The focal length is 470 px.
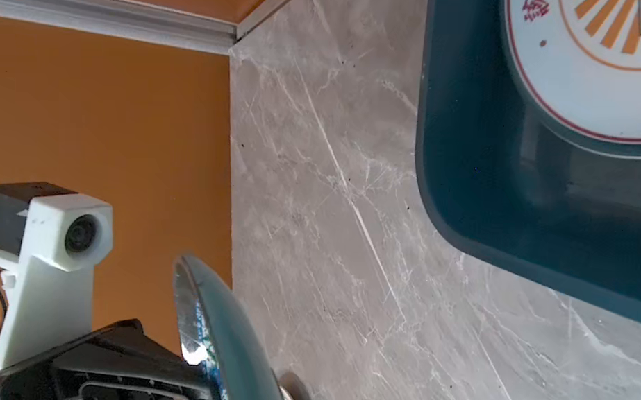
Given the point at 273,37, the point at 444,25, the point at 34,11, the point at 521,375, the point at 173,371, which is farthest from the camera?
the point at 34,11

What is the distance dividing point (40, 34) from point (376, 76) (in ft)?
1.843

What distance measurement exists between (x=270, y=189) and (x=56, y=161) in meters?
0.334

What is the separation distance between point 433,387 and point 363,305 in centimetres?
11.4

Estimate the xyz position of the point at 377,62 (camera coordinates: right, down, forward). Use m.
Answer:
(0.055, -0.116, 0.434)

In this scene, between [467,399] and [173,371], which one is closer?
[173,371]

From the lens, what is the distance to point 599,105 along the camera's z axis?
0.208 meters

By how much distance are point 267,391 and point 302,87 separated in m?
0.477

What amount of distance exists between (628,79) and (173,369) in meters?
0.249

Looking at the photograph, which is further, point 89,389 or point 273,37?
point 273,37

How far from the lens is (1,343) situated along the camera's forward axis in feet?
0.804

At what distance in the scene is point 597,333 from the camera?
0.238 metres

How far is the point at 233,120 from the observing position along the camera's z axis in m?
0.809

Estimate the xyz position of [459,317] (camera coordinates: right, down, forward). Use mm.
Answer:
(105, 83, 334)

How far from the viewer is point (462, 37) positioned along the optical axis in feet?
0.865

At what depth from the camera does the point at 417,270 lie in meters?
0.379

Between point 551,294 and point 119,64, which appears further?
point 119,64

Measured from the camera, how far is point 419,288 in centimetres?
37.6

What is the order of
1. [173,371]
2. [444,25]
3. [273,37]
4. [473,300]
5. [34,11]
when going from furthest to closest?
[34,11]
[273,37]
[473,300]
[444,25]
[173,371]

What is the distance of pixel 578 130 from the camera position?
21.1 centimetres

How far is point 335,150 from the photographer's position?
503 millimetres

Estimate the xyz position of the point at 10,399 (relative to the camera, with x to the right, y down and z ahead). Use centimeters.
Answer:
(-13.5, 8.4, 22.0)

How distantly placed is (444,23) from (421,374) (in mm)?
254
